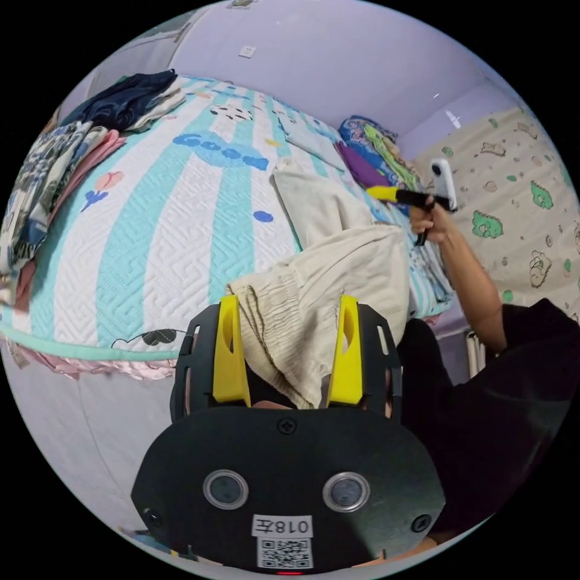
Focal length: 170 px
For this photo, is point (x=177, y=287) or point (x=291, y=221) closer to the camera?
point (x=177, y=287)

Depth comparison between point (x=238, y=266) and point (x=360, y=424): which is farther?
point (x=238, y=266)

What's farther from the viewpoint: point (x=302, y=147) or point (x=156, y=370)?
point (x=302, y=147)

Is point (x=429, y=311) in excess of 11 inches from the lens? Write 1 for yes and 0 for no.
1

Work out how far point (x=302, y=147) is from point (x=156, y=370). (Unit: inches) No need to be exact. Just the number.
30

